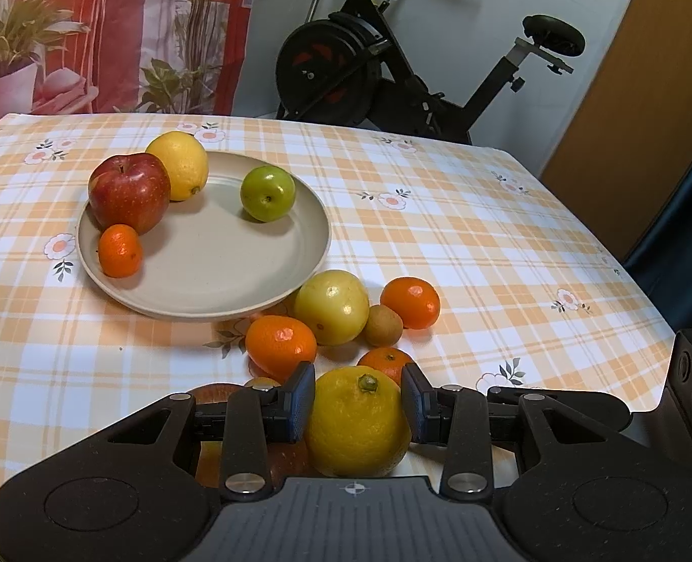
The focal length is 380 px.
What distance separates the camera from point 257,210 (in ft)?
0.94

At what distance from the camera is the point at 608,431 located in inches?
2.62

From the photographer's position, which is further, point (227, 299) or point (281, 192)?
point (281, 192)

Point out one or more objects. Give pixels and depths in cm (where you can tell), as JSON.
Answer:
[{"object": "big lemon", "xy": [359, 426], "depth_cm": 13.8}, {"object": "plate", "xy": [309, 264]}]

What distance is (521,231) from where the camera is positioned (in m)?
0.43

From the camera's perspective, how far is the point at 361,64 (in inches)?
45.75

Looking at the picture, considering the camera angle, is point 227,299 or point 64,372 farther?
point 227,299

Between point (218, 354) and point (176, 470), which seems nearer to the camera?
point (176, 470)

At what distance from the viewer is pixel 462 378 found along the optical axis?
0.25 meters

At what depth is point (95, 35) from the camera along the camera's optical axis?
1.503ft

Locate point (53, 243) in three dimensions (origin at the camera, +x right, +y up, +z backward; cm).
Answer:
(-23.3, 3.0, -23.4)

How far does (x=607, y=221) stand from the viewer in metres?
0.76

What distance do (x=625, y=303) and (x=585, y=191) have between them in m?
0.50

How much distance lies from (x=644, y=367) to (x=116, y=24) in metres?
0.97

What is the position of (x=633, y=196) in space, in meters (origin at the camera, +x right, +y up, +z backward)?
(0.685, 0.204, -0.692)

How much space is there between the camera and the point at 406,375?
0.14 m

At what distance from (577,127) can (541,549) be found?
930 mm

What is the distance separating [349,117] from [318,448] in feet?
4.55
